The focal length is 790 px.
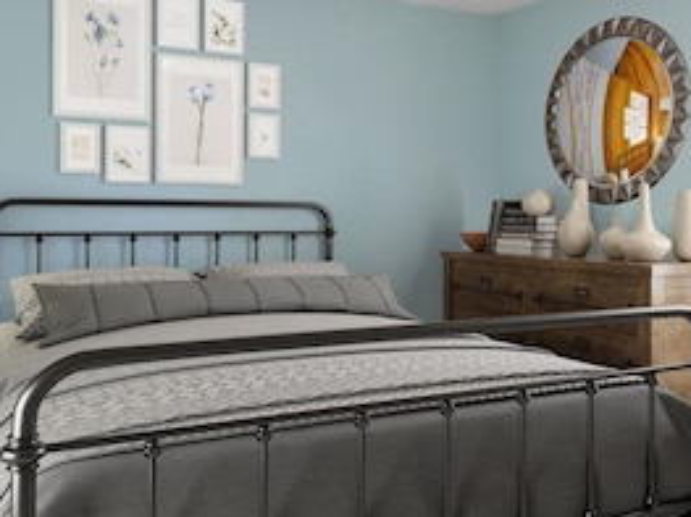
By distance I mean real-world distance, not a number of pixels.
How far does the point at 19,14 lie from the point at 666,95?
324cm

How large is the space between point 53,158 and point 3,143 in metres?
0.24

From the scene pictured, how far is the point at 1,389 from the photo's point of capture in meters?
2.45

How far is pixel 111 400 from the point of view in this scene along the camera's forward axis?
197 centimetres

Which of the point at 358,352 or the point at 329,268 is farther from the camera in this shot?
the point at 329,268

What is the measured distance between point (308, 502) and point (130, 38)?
300 cm

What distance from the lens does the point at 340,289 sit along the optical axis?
11.7 feet

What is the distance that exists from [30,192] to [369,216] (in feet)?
6.32

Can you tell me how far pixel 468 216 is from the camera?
5119mm

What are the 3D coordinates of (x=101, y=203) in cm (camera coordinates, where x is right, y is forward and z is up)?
(-123, 394, 28)

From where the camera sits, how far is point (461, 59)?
16.6 ft

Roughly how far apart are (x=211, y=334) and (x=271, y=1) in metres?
2.30

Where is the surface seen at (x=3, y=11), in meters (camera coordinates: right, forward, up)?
(-1.64, 3.74, 1.19)

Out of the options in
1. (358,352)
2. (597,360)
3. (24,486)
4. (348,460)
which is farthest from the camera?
(597,360)

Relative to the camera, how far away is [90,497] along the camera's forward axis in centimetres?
151

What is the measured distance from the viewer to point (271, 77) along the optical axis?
4.39m

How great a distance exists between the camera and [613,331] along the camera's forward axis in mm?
3577

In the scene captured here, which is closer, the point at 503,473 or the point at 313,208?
the point at 503,473

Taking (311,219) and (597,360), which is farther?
(311,219)

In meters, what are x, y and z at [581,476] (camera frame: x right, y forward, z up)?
(0.62, 2.11, -0.58)

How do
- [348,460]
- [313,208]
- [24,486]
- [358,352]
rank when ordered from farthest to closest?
[313,208]
[358,352]
[348,460]
[24,486]

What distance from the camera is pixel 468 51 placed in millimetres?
5100

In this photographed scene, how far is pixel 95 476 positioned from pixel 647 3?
3758 mm
